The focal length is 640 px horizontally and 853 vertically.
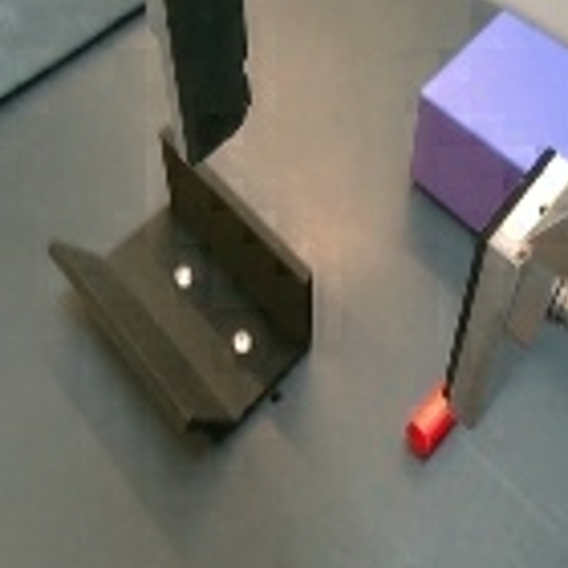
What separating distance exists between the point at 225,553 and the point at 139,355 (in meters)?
0.08

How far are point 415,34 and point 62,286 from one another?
29.9cm

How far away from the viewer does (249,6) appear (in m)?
0.52

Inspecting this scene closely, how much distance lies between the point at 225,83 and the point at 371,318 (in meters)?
0.22

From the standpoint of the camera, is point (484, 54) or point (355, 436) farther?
point (484, 54)

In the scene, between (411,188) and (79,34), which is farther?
(79,34)

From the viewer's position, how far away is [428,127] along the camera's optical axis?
0.39 m

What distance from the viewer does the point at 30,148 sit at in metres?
0.45

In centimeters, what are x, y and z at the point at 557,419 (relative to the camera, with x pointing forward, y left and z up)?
(33.4, -14.8, -5.5)

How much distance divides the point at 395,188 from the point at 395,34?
127 mm

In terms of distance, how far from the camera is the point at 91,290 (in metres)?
0.34

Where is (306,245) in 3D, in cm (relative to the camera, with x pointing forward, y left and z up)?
(39.8, -1.4, 1.7)

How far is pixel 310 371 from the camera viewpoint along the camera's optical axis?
1.155 feet

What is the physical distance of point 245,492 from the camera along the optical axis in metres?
0.32

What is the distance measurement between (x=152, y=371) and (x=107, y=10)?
28.1 cm

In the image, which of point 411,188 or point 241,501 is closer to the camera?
point 241,501

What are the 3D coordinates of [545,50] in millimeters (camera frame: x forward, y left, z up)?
(402, -163, 108)

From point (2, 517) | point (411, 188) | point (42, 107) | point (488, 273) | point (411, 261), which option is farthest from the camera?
point (42, 107)

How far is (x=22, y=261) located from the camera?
0.40 metres

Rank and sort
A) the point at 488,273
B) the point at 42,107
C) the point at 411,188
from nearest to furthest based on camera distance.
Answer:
1. the point at 488,273
2. the point at 411,188
3. the point at 42,107

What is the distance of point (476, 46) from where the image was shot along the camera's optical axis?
405mm

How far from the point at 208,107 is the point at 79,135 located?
312 millimetres

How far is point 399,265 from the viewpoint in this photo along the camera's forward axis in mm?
389
